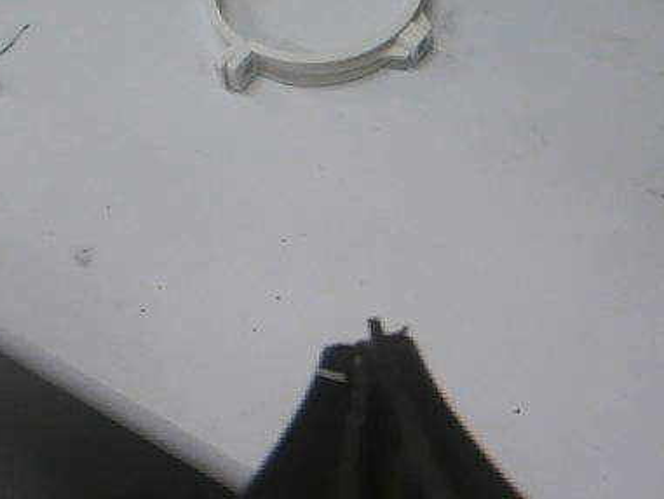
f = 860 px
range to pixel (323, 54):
0.44m
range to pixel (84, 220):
0.43m
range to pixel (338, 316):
0.40m
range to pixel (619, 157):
0.42m
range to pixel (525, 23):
0.46m
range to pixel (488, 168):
0.43m
